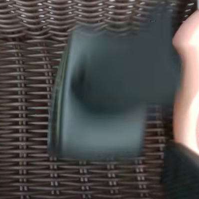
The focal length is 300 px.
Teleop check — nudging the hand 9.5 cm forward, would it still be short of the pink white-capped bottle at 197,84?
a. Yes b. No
b
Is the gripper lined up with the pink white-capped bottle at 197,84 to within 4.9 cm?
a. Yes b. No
b
